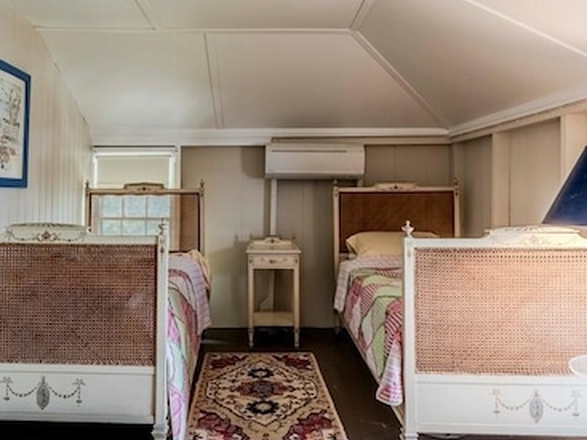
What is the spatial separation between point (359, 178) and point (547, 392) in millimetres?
2472

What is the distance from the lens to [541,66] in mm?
2422

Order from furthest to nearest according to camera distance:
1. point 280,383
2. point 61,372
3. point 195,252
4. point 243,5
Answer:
point 195,252, point 280,383, point 243,5, point 61,372

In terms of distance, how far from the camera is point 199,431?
2.28 metres

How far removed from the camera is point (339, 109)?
152 inches

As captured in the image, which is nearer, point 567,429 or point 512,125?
point 567,429

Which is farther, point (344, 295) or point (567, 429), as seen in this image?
point (344, 295)

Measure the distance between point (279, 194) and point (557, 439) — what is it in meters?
2.66

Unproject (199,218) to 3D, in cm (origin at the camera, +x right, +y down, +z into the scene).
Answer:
(-83, -2, 391)

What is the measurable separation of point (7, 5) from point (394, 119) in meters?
2.97

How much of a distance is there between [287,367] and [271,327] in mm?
734

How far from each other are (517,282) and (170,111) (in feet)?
9.41

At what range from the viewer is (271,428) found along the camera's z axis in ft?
7.69

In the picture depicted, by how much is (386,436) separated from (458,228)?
84.7 inches

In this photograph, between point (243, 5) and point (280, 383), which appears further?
point (280, 383)

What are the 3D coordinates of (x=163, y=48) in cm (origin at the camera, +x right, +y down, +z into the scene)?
(-90, -117, 303)

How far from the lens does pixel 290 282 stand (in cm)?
424

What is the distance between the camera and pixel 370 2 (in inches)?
98.0

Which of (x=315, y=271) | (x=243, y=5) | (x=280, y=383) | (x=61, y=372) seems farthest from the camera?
(x=315, y=271)

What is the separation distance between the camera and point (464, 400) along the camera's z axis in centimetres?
199

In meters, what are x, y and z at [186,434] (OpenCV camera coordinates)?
(-0.54, 1.06, 2.25)

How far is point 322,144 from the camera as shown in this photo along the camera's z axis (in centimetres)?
402

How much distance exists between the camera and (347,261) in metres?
3.68
